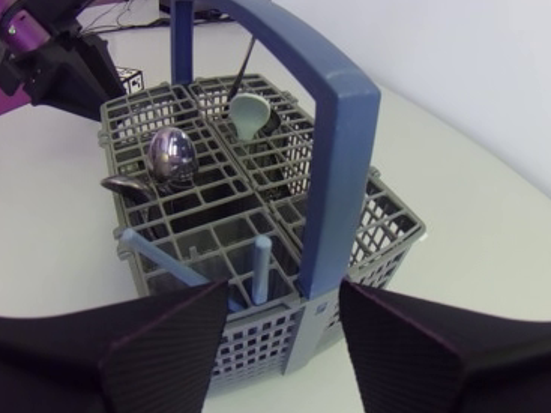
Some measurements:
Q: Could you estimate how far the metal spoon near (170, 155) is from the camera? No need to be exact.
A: Roughly 18 cm.
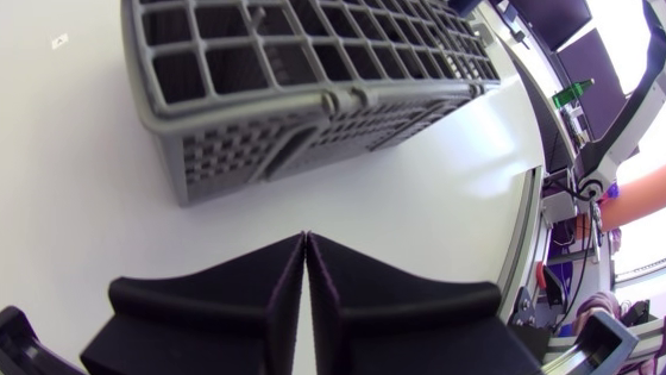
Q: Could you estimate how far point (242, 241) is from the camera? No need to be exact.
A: Roughly 17 cm.
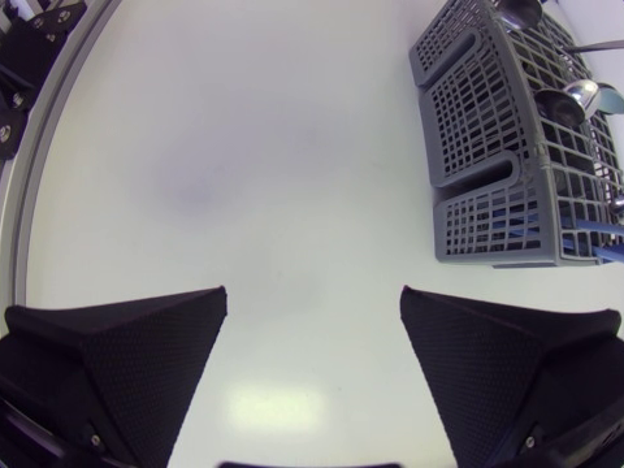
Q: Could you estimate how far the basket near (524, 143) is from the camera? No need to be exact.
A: Roughly 13 cm.
